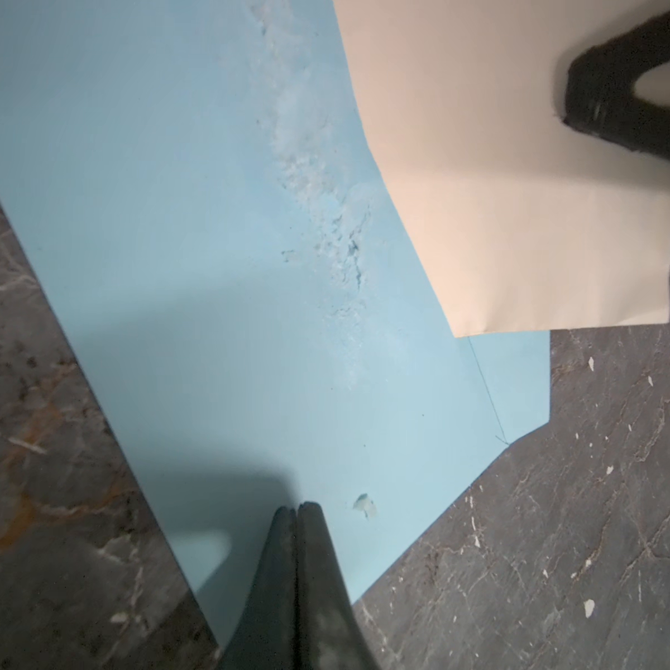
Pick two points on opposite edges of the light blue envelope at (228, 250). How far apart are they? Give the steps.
Real span ≈ 9.0 cm
Edge pixels: (64, 332), (380, 176)
Apparent span = sqrt((380 - 64)^2 + (332 - 176)^2) = 352 px
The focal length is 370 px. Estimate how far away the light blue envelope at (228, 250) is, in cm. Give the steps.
Depth = focal length * real span / apparent span = 370 * 9.0 / 352 = 9.5 cm
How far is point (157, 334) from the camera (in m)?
0.09
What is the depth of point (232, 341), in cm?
9.2
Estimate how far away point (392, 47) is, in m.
0.11
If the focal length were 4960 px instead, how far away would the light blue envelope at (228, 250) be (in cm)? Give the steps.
Depth = focal length * real span / apparent span = 4960 * 9.0 / 352 = 126.8 cm
